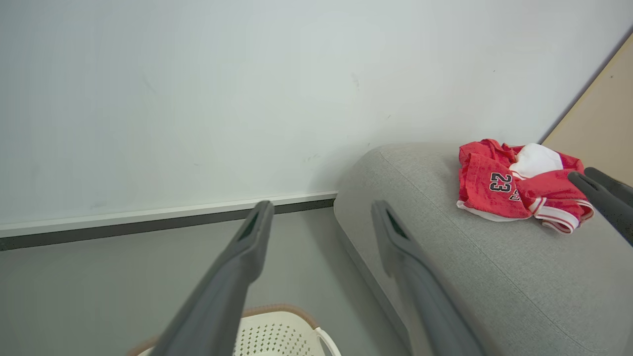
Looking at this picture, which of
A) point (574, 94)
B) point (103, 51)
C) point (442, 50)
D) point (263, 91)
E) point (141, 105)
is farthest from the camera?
point (574, 94)

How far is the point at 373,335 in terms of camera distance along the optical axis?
1.846 ft

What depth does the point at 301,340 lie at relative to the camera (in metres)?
0.420

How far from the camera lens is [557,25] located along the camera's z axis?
2.520 feet

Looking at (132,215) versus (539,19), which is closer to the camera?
(132,215)

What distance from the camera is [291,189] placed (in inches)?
29.34

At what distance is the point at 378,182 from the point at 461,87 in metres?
0.510

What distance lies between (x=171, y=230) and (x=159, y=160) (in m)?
0.215

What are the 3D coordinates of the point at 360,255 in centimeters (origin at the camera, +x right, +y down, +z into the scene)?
(11.3, 17.1, 60.7)

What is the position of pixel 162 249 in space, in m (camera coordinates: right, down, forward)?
(-0.377, 0.153, 0.586)

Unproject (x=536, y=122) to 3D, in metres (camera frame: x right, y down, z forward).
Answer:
(1.122, -0.335, 1.179)

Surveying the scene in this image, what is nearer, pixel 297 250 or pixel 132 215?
pixel 132 215

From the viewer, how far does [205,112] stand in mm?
491

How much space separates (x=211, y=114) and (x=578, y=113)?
164.1 cm

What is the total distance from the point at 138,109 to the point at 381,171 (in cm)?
49.9

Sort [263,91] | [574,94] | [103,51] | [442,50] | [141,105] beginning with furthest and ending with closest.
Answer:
[574,94], [442,50], [263,91], [141,105], [103,51]

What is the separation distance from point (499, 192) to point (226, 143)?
55.7 centimetres

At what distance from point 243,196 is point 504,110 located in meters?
1.088

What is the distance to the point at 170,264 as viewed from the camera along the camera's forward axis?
565 millimetres

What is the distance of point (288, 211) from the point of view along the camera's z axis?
2.628ft

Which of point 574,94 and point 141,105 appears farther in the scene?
point 574,94

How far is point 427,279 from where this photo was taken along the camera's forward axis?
0.231 feet

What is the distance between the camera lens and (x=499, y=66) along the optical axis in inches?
30.52
